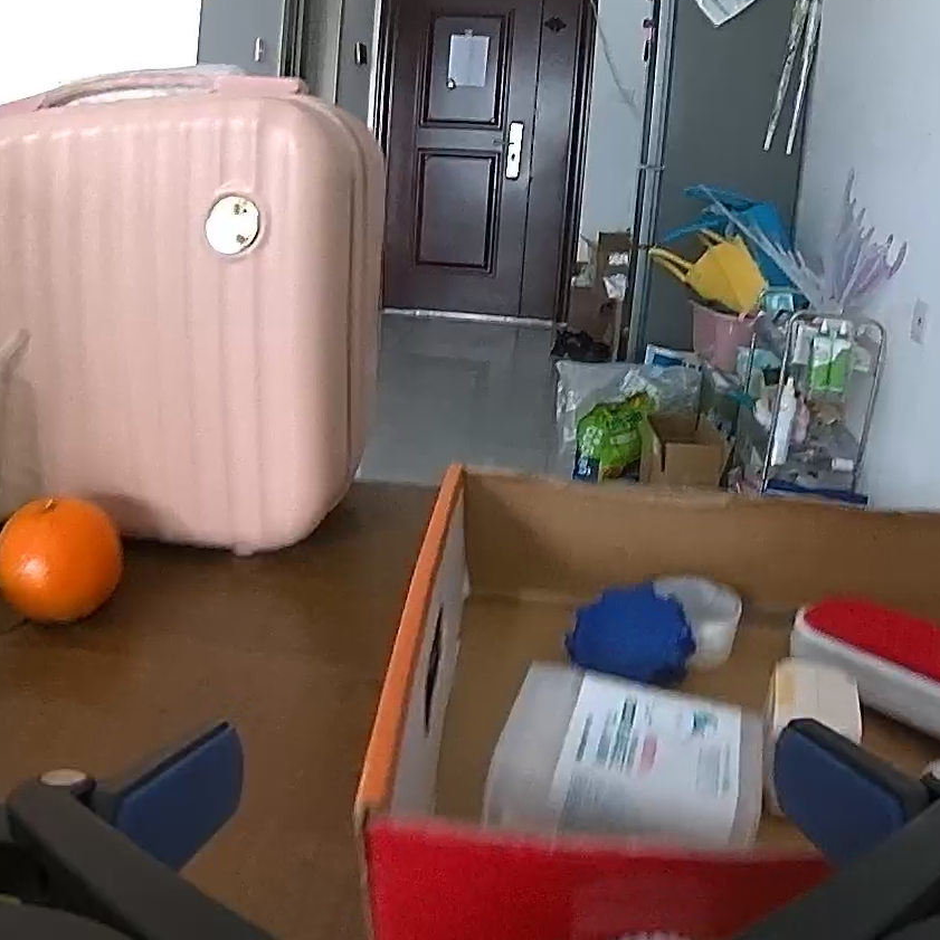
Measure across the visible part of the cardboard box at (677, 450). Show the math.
Actual size ≈ 23.7 cm
Opposite edges: (642, 448), (727, 453)
Apparent size = √((727 - 642)² + (453 - 448)²) = 85 px
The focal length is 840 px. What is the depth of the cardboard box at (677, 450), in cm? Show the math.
Depth = focal length · actual size / apparent size = 840 · 23.7 / 85 = 234.2 cm
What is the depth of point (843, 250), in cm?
223.1
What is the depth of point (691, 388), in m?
2.663
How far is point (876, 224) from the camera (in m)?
1.979
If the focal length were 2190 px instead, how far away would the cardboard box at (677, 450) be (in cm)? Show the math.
Depth = focal length · actual size / apparent size = 2190 · 23.7 / 85 = 610.6 cm
